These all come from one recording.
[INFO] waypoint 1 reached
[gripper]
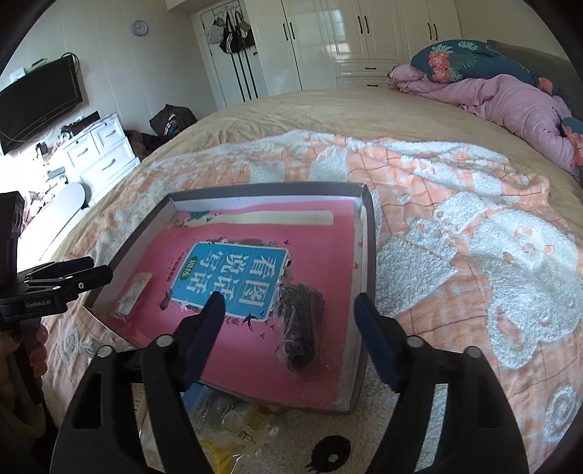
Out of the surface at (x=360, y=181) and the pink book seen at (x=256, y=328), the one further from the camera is the surface at (x=360, y=181).
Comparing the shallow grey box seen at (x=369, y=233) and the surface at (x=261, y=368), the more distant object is the shallow grey box seen at (x=369, y=233).
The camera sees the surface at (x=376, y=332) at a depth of 3.2 inches.
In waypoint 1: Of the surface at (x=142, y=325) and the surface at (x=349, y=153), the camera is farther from the surface at (x=349, y=153).
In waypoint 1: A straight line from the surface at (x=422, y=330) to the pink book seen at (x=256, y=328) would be 5.4 inches long.
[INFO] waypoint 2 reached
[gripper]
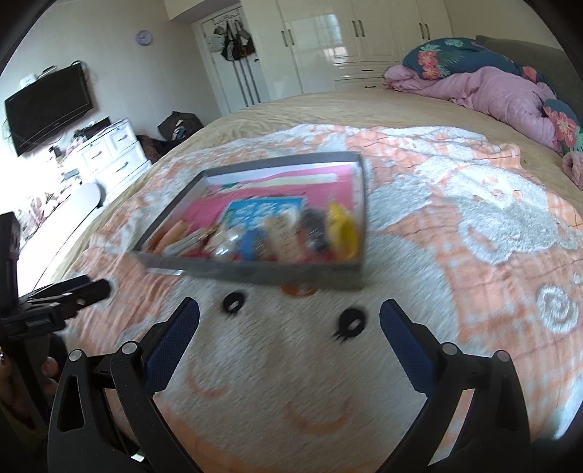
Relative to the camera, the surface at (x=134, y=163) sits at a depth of 51.4 inches.
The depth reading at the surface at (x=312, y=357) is 6.0 inches.
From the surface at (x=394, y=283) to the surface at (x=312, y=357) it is 3.7 inches.
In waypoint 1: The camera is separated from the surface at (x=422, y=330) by 5.5 inches.
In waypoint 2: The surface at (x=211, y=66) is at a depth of 96.4 inches.
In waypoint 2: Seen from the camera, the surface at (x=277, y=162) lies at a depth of 14.5 inches.
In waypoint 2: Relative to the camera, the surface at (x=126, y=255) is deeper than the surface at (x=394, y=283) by 5.1 inches.
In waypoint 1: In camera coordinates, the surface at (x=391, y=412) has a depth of 4.1 inches.
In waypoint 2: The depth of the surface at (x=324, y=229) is 8.3 inches.
